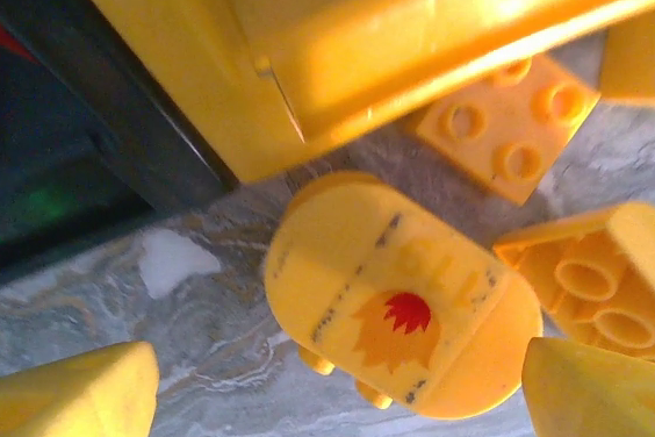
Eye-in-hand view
What horizontal direction, left or right, takes the yellow bin @ (x=303, y=20) to the rounded yellow brick @ (x=402, y=299) in this picture? Answer: right
If the rounded yellow brick @ (x=402, y=299) is your reference, is the yellow bin @ (x=303, y=20) up or down in this image? Answer: up
